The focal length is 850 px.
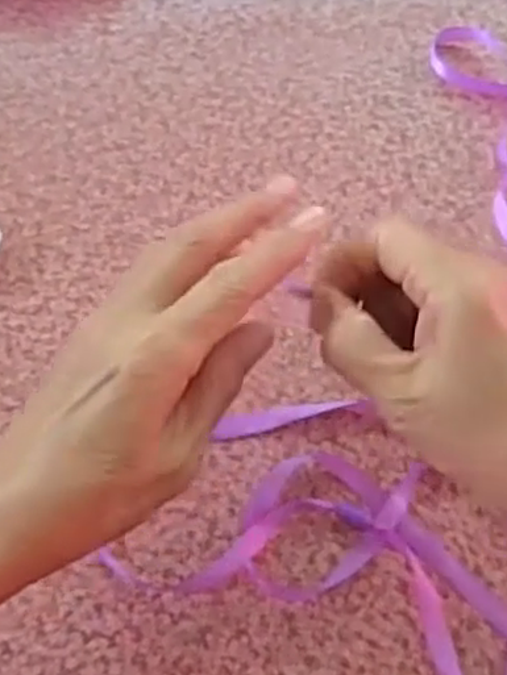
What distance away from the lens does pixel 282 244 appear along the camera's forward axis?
1.035 feet

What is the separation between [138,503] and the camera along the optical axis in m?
0.307

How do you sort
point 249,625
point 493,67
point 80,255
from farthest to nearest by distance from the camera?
point 493,67, point 80,255, point 249,625

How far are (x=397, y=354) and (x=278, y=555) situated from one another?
125 millimetres

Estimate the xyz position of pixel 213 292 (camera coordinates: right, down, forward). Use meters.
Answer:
(-0.014, -0.017, 0.306)

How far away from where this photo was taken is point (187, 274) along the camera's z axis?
1.051 feet

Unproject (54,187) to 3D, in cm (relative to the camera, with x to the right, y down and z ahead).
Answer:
(-11.0, -8.3, 45.7)

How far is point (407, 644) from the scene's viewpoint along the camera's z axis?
37.9 cm

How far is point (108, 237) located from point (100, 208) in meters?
0.018

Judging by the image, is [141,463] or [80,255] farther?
[80,255]

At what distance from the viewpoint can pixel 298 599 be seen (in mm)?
385

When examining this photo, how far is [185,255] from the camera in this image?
0.320 m

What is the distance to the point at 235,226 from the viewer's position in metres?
0.331

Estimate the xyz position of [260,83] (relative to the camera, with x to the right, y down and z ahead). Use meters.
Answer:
(0.004, -0.150, 0.488)

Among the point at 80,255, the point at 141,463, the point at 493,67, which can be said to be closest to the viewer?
the point at 141,463

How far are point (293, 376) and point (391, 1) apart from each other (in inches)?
10.01

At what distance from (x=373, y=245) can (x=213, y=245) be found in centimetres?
6.2

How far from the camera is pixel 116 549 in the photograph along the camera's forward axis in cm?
38.8

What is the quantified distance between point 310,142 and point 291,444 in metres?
0.175

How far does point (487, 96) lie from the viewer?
49.0 centimetres

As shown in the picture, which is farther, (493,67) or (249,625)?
(493,67)

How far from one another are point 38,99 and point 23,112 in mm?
12

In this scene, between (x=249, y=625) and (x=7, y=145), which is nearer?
(x=249, y=625)
